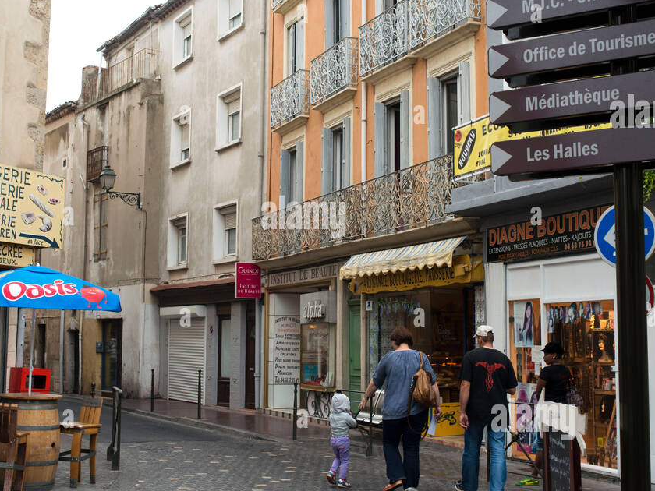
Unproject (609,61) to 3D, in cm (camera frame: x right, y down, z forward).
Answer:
(134, -88, 420)

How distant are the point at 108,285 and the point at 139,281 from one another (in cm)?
253

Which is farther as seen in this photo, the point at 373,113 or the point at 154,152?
the point at 154,152

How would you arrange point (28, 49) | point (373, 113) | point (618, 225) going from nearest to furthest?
point (618, 225) < point (28, 49) < point (373, 113)

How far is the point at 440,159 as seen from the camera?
16.3m

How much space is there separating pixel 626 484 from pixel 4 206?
41.8ft

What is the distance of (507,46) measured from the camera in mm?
4505

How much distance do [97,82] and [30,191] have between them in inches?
751

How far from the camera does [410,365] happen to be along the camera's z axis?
386 inches

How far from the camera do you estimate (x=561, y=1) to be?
4322 mm

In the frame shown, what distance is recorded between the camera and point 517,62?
447 centimetres

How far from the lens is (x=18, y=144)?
15.1 metres

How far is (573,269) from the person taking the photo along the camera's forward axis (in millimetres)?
13058

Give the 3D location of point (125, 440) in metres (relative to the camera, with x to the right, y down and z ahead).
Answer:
(-3.67, 3.55, 15.68)

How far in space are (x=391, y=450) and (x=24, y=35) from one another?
33.2 feet

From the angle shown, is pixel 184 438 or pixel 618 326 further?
pixel 184 438

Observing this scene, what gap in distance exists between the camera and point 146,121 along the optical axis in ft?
94.8

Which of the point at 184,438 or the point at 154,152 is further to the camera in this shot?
the point at 154,152

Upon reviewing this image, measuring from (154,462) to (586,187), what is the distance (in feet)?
24.2

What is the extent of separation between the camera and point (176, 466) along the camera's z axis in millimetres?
12317

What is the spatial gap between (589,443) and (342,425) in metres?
4.09

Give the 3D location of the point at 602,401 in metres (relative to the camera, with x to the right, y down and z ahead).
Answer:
(3.88, 2.21, 12.38)

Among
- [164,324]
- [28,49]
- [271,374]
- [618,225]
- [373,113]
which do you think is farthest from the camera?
[164,324]
